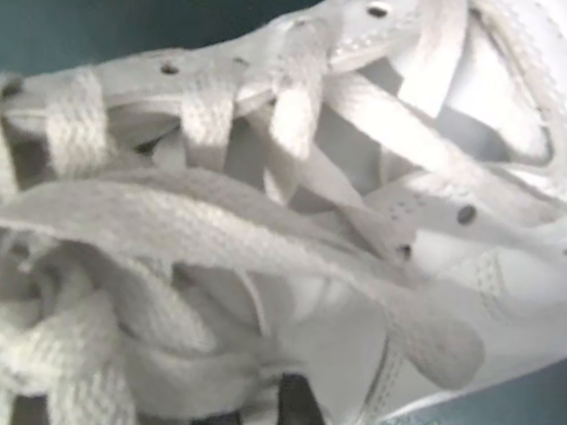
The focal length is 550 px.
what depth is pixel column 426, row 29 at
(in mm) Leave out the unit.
103
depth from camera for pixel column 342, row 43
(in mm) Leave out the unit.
96
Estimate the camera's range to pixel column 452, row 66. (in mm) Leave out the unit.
106
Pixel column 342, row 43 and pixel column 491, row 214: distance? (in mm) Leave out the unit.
45
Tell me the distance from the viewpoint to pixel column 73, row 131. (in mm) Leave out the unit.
77
